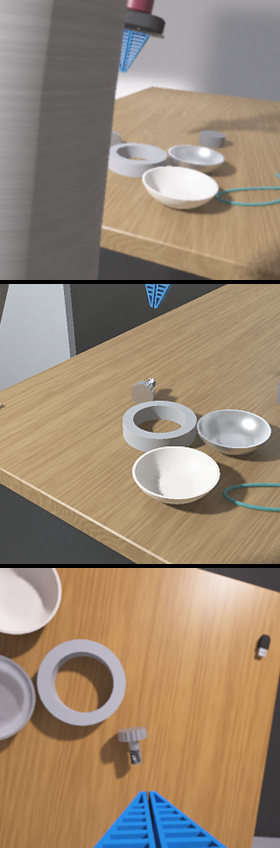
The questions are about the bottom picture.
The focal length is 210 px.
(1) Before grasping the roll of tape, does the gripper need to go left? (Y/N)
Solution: Y
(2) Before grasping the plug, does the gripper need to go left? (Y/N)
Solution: N
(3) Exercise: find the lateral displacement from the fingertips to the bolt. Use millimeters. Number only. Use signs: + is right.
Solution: -8
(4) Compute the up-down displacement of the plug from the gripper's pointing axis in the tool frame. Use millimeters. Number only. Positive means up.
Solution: 133
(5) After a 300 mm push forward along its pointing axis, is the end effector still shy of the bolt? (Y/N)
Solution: N
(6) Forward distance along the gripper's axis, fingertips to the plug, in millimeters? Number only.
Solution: 187
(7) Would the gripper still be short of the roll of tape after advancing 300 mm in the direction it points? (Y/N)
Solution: N
